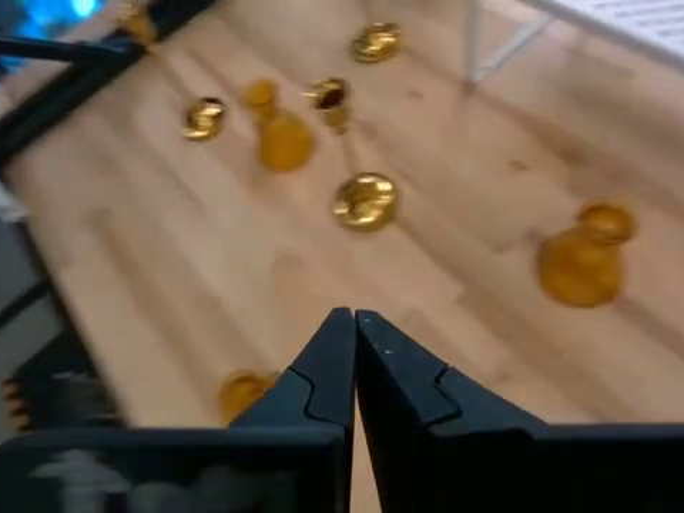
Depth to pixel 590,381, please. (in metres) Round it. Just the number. 0.37
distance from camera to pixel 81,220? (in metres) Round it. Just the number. 0.56
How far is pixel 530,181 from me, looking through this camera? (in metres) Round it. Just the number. 0.45
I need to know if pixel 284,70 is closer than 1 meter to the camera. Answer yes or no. yes
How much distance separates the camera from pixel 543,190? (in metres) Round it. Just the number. 0.45
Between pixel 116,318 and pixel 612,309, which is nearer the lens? pixel 612,309
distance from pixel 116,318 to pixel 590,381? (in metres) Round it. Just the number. 0.46
